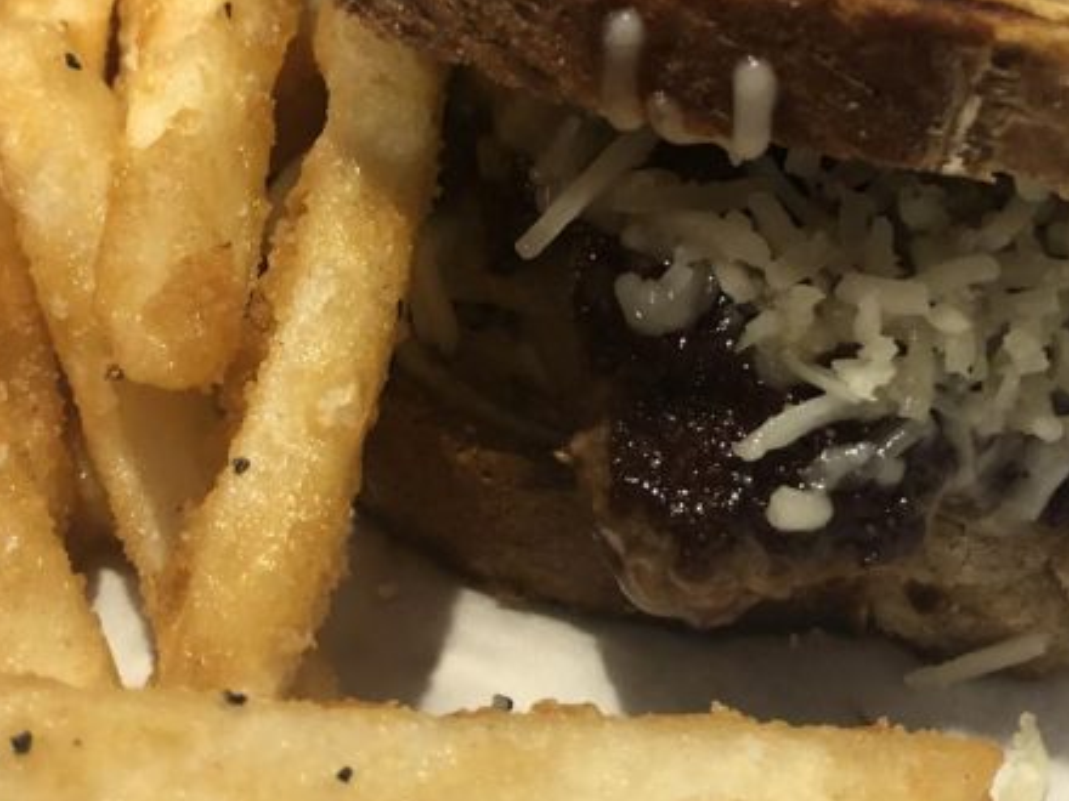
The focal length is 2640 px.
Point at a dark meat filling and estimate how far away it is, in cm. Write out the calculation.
Pixel: (700, 474)
Endpoints: (574, 304), (836, 566)
Size in pixels = √((836 - 574)² + (566 - 304)²) = 371 px
Real size ≈ 3.2 cm
Depth = focal length · real size / size in pixels = 2640 · 3.2 / 371 = 22.8 cm
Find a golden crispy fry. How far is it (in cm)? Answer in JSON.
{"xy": [351, 790], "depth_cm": 19.8}
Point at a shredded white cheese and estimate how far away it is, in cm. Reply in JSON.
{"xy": [922, 302], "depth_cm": 22.5}
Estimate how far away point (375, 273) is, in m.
0.224
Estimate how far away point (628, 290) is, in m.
0.234
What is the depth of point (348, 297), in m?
0.223
